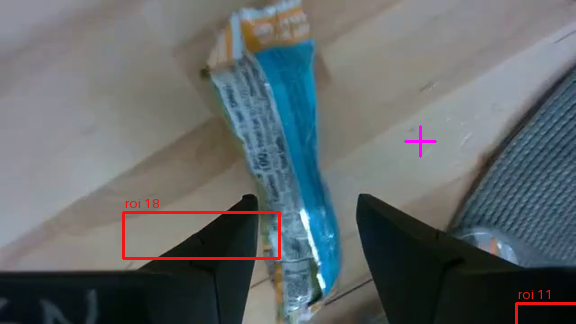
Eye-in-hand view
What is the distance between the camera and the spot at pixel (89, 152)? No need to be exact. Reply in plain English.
Approximately 5 in.
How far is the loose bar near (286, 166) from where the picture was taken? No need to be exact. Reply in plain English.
I'd say 4 in.
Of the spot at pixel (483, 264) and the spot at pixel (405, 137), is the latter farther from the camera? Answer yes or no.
yes
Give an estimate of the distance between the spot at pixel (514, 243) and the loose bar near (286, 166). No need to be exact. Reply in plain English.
Around 6 in, point to point.
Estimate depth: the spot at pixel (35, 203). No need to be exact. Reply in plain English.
Close to 5 in.
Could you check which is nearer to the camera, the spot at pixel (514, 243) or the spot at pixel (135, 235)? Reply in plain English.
The spot at pixel (135, 235) is nearer.
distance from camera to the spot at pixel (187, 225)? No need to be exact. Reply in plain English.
About 5 in.
